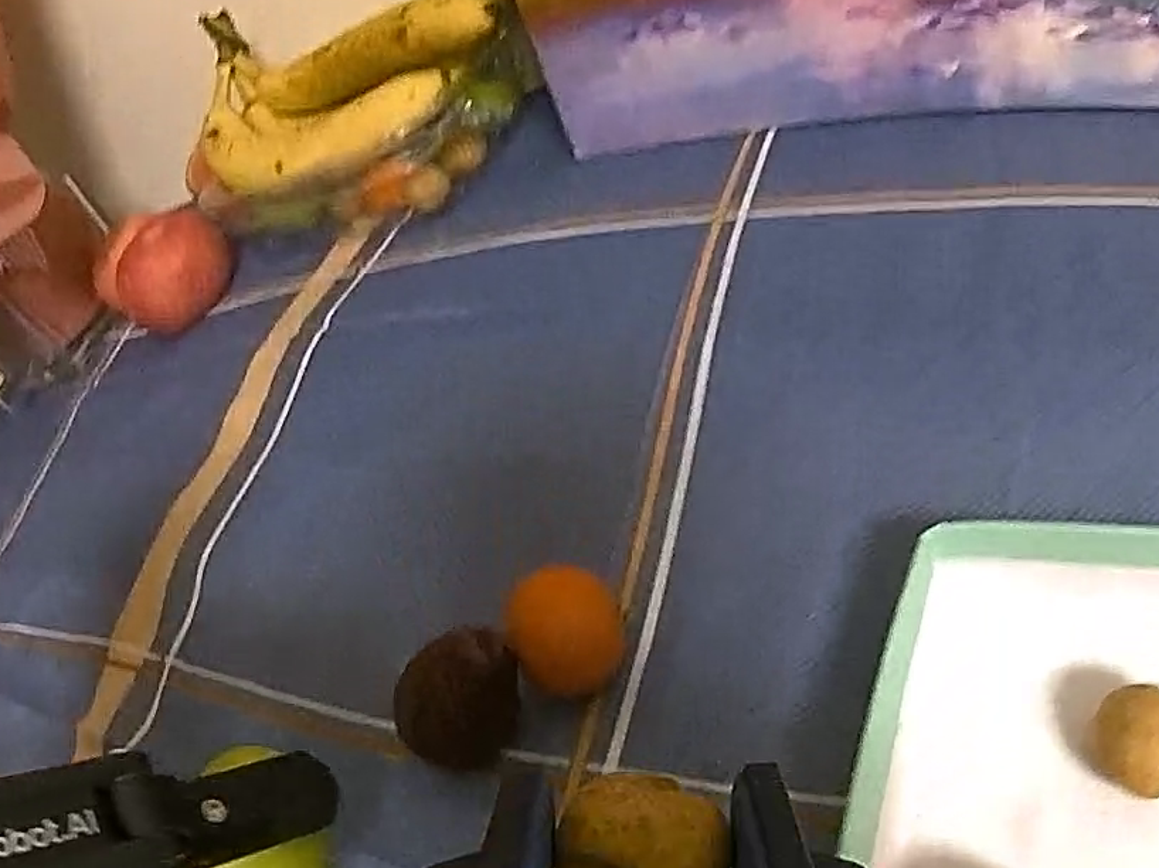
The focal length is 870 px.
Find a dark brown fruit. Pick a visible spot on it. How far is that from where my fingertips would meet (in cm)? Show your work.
Where the fingertips would meet: at (638, 804), depth ≈ 12.9 cm
Dark brown fruit: at (456, 695), depth ≈ 22.2 cm
Forward = object depth - fingertip depth = 22.2 - 12.9 = 9.3 cm
Right of the fingertips ≈ -4.7 cm
Down from the fingertips ≈ -0.3 cm
Distance = √(forward² + right² + down²) = √(9.3² + (-4.7)² + (-0.3)²) = 10.4 cm
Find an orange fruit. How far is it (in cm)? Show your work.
Pixel: (566, 629)
Opposite edges: (564, 565), (564, 698)
Apparent size = 698 - 565 = 133 px
Actual size ≈ 3.5 cm
Depth = focal length × actual size / apparent size = 870 × 3.5 / 133 = 22.9 cm
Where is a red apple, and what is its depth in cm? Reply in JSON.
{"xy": [162, 268], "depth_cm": 43.6}
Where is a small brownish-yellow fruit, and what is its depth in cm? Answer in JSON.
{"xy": [639, 851], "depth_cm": 10.5}
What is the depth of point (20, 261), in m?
0.415
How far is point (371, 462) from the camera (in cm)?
32.8
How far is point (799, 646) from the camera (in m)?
0.227
